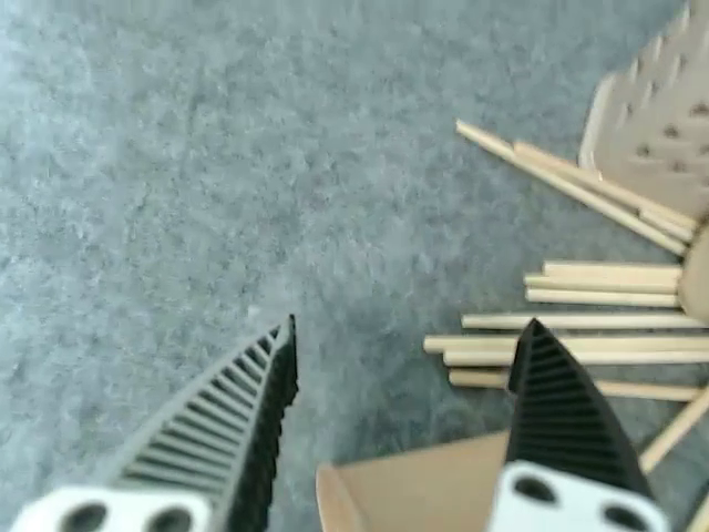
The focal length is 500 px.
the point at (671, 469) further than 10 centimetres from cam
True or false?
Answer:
true
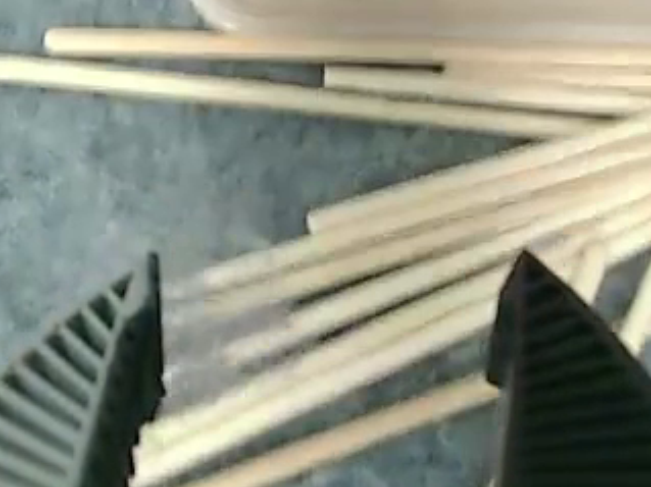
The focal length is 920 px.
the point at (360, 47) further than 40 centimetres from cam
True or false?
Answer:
false
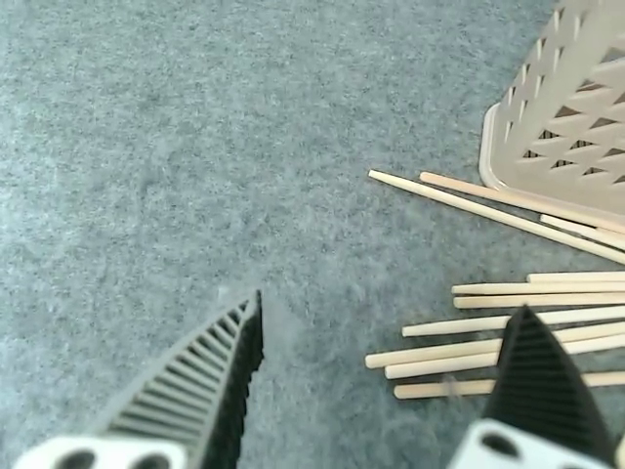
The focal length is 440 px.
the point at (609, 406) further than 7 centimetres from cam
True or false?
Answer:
true
